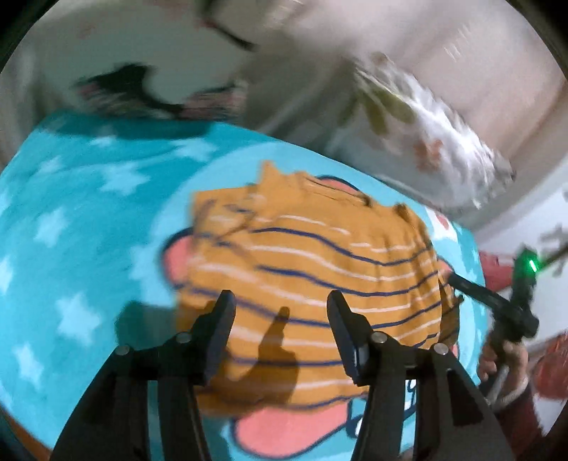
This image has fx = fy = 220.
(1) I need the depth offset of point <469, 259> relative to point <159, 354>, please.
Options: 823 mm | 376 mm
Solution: 376 mm
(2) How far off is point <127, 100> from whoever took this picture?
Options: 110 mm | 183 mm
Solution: 183 mm
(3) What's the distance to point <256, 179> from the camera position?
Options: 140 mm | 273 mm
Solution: 273 mm
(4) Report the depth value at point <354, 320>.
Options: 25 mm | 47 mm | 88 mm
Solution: 88 mm
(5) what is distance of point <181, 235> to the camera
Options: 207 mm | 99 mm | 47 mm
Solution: 207 mm
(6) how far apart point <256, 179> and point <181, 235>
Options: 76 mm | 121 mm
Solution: 121 mm
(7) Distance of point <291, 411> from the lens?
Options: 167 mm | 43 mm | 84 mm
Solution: 167 mm
